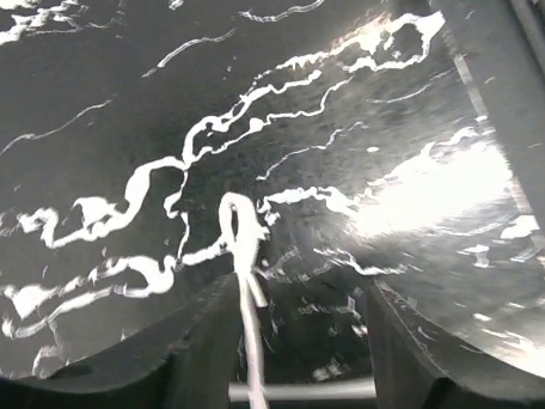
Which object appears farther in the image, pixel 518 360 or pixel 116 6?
pixel 116 6

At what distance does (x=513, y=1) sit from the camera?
22.1 centimetres

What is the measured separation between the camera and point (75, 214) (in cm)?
25.7

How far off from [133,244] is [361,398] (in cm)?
13.9

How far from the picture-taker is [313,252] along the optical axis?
0.226m

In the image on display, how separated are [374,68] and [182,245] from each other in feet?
0.428

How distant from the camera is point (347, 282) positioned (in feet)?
0.725

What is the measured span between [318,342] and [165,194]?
0.108 metres

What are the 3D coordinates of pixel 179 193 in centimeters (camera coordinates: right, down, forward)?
(-4.7, -0.6, 24.5)

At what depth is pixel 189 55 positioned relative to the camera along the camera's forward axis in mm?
251

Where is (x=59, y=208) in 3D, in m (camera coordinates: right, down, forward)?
(-0.115, 0.003, 0.260)

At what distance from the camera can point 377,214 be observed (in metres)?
0.221

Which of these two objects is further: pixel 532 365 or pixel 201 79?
pixel 201 79

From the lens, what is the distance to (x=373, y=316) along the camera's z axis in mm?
127

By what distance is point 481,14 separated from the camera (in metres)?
0.223

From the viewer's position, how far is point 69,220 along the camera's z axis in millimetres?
258

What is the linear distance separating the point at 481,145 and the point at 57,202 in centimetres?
22.0

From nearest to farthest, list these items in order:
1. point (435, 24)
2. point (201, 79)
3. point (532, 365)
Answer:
point (532, 365) < point (435, 24) < point (201, 79)

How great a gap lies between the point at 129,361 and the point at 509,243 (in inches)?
7.19

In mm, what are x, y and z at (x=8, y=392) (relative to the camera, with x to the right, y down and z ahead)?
(-24, 17, 42)

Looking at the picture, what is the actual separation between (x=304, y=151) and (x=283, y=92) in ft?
0.104

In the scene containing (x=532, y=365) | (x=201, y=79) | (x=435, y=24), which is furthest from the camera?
(x=201, y=79)
